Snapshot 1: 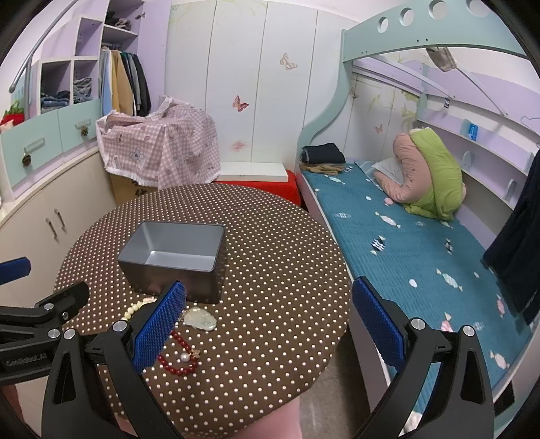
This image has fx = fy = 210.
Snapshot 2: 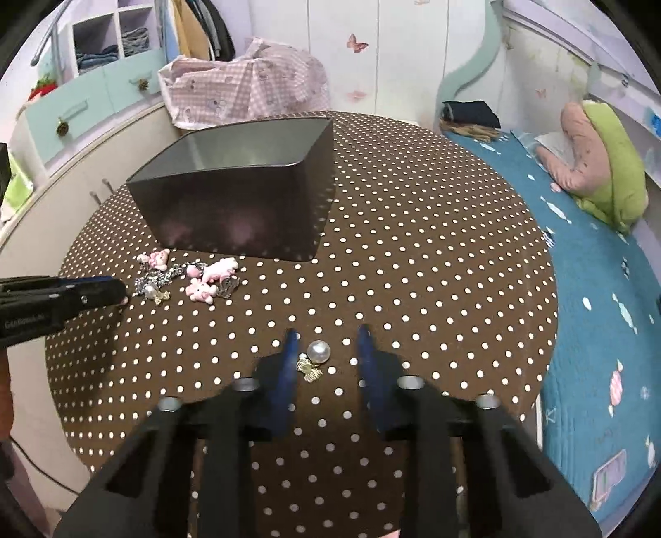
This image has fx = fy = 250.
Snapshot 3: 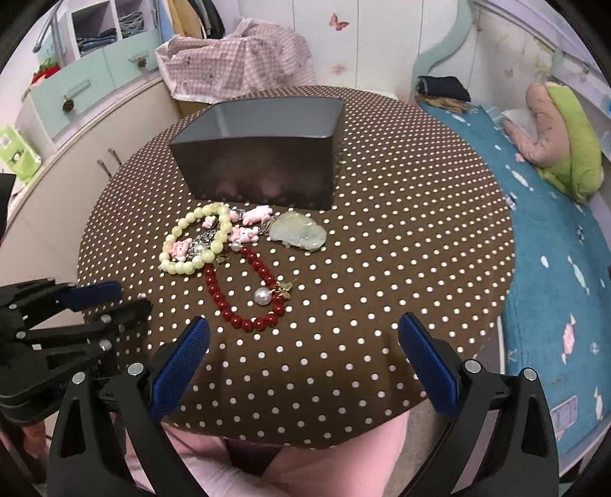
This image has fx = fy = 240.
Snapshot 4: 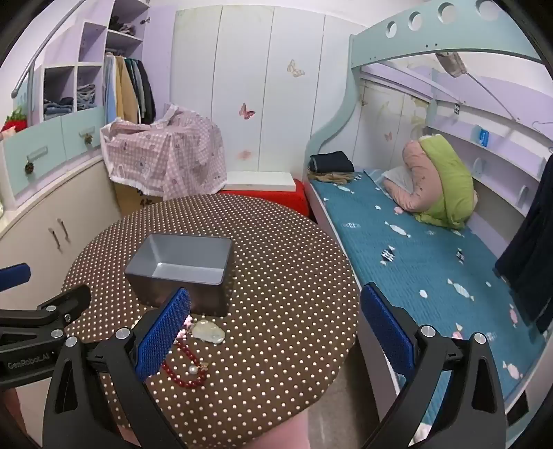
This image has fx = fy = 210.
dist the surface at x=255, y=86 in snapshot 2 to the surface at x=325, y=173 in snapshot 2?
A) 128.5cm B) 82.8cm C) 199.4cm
B
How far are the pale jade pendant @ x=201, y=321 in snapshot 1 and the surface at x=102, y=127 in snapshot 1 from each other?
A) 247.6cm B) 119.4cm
B
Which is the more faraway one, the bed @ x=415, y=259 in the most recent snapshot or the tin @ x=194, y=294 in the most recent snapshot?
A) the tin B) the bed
B
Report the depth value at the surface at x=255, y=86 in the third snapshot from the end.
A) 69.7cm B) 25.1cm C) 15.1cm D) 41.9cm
A
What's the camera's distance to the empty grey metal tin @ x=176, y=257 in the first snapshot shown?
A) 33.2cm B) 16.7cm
A
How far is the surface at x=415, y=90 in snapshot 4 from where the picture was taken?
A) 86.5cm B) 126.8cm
B
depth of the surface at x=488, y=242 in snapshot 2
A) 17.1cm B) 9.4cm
A
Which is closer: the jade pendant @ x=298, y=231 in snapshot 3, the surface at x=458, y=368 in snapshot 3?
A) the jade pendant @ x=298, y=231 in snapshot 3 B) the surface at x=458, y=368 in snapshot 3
B
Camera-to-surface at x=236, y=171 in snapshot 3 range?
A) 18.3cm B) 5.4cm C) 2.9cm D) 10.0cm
A
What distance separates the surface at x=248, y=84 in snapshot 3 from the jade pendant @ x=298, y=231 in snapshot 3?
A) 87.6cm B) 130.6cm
A
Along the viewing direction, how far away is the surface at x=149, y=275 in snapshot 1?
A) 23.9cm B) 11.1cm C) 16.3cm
A
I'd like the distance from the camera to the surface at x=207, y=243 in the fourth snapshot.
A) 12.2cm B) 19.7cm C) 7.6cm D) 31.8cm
D
